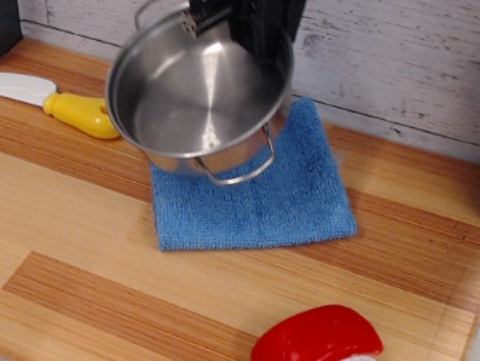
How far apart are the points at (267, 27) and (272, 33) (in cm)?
0.9
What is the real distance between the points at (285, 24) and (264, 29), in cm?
2.3
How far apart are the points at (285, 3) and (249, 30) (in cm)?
2.2
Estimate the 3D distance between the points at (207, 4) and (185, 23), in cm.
1.3
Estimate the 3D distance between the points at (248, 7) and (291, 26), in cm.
3.5
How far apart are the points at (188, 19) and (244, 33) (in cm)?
5.1
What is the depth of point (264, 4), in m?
0.418
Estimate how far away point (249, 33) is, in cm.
45.0
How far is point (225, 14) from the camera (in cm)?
42.0
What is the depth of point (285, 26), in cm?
45.0
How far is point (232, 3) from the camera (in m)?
0.417
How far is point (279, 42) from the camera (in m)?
0.462
